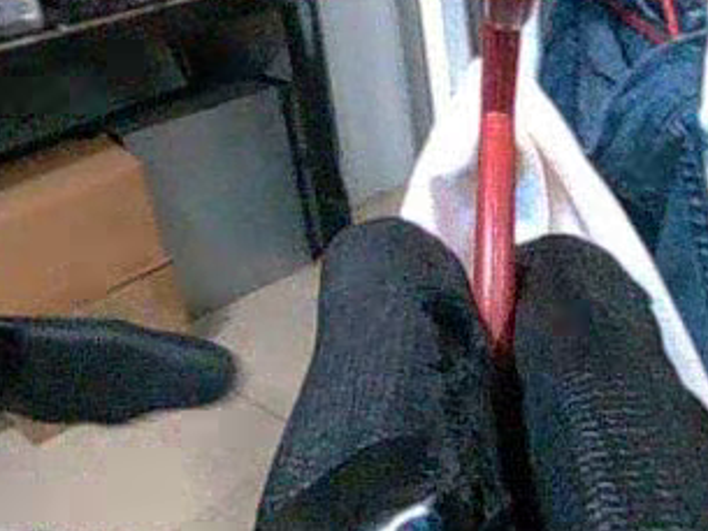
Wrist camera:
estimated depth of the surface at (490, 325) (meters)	0.08
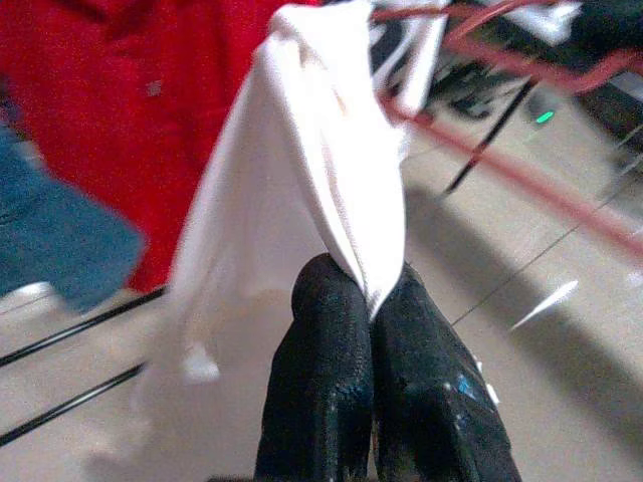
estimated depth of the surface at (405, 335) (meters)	0.06
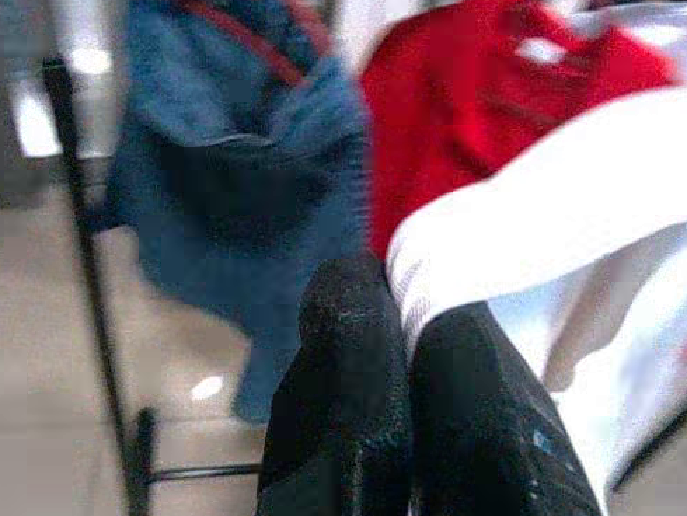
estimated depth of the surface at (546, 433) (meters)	0.06
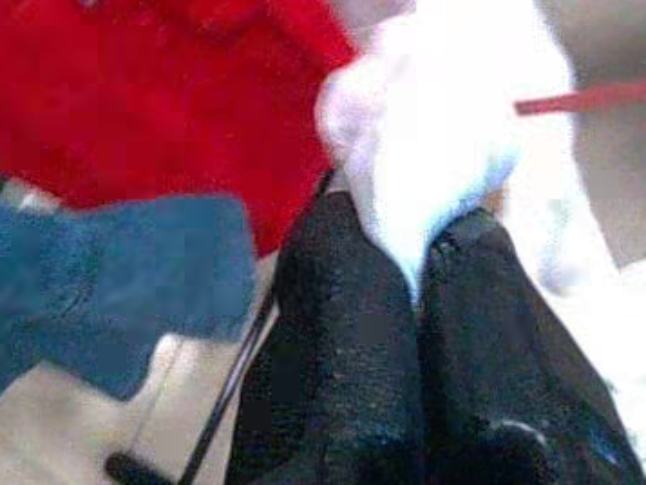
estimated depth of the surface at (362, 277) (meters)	0.07
